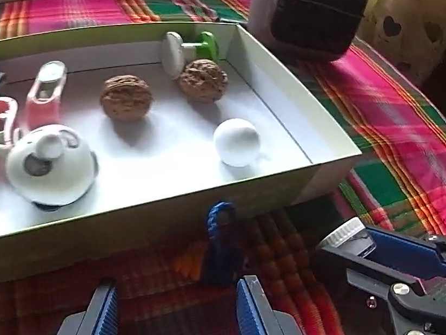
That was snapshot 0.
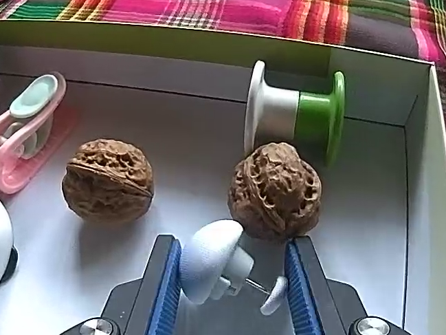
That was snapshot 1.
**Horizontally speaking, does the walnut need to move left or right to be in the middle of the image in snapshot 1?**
right

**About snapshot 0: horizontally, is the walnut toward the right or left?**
left

